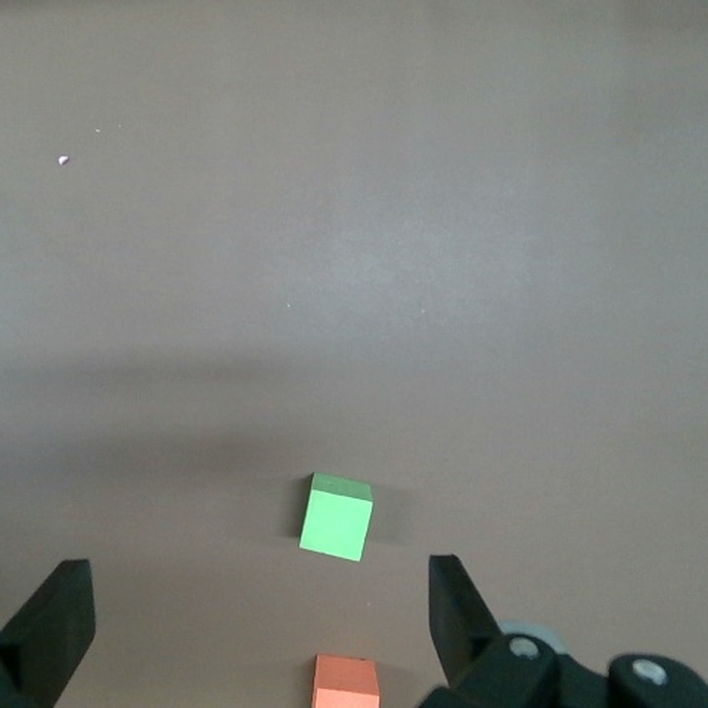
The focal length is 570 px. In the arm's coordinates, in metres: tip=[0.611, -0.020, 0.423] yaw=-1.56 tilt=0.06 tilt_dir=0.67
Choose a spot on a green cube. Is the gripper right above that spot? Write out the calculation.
Green cube: at (341, 502)
Spot straight below the gripper: (301, 386)
Offset right in the image ≈ 0.039 m
Offset up in the image ≈ -0.105 m
Image right, in the arm's axes = (cos(yaw), sin(yaw)) = (cos(-1.56), sin(-1.56)) = (0.011, -1.000)
Image up, in the arm's axes = (-sin(yaw), cos(yaw)) = (1.000, 0.011)
Move = offset right * image right + offset up * image up = 0.039 * (0.011, -1.000) + (-0.105) * (1.000, 0.011) = (-0.105, -0.040) m
Goal = tip + move = (0.611, -0.020) + (-0.105, -0.040) = (0.506, -0.060) m
Length of the move = sqrt((-0.105)^2 + (-0.040)^2) = 0.112 m
Lined up (within 0.02 m)? 0.112 >= 0.02, so no
